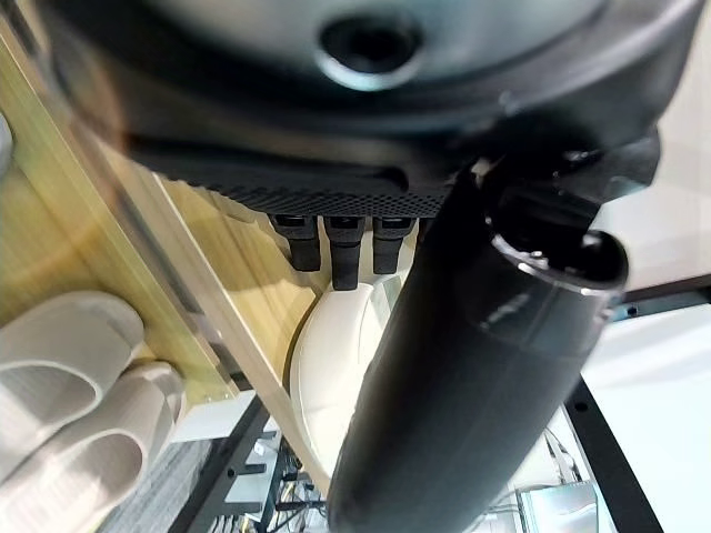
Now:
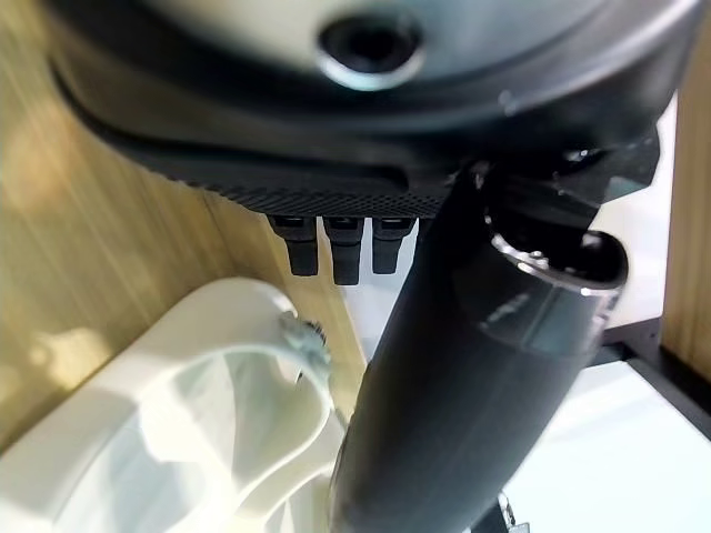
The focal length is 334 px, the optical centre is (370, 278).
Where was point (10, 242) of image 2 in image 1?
hidden
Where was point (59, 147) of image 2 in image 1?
hidden
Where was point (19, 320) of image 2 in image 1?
hidden
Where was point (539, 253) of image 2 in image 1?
on the gripper
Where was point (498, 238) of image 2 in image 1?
on the gripper
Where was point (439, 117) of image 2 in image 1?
on the gripper
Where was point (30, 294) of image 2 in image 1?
hidden
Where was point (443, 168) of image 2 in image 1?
on the gripper
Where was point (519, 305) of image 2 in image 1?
on the gripper
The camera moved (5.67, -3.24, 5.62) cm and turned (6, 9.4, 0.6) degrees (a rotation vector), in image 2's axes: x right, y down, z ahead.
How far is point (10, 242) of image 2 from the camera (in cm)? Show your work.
In image 1: hidden, so can't triangulate
Estimated depth ~ 12.1 cm
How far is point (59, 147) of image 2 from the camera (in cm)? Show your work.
In image 1: hidden, so can't triangulate
Estimated depth ~ 14.7 cm
